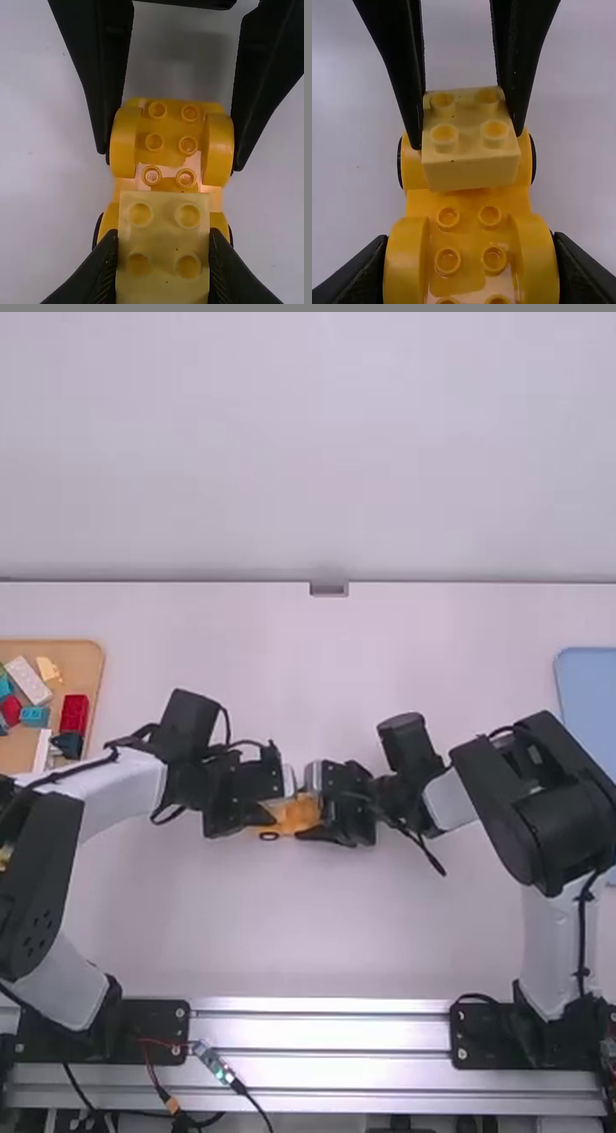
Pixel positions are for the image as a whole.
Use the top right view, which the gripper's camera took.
In the end effector's frame, what is the left/right and up/down move toward the brick near (471, 168), in centimeters?
0.0 cm to the left / 3.3 cm up
